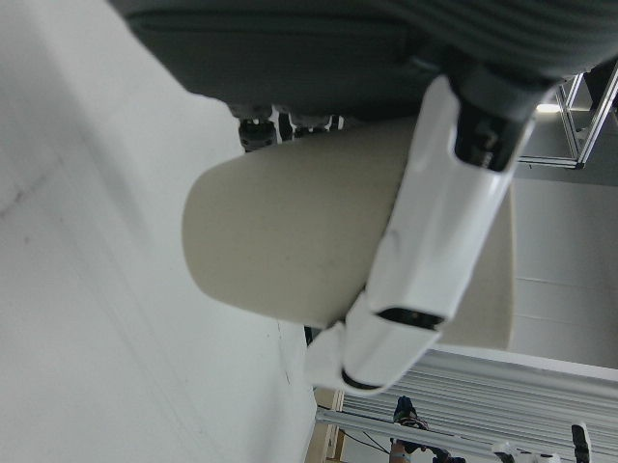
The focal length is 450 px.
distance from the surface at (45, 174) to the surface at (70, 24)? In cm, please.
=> 8.8 centimeters.
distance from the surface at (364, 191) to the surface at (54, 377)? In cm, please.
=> 25.9 centimeters.
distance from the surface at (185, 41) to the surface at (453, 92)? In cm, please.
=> 4.6 centimeters.
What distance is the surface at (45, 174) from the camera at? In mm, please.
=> 252 millimeters.
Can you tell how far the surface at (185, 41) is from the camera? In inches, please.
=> 3.1 inches.
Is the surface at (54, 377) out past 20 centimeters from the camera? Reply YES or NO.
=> YES.
